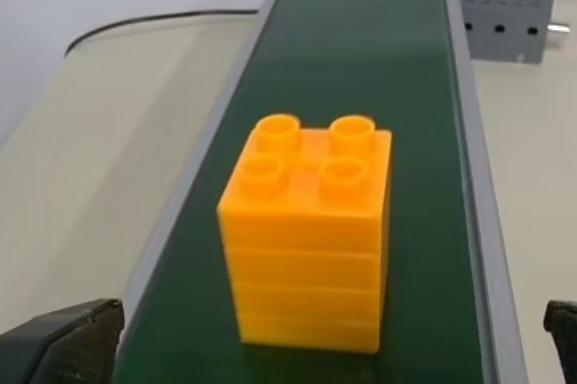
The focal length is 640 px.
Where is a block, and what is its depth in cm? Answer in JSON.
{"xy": [303, 209], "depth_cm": 10.7}
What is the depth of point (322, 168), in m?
0.112
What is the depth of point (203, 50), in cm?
46.7
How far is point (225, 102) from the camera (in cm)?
21.6
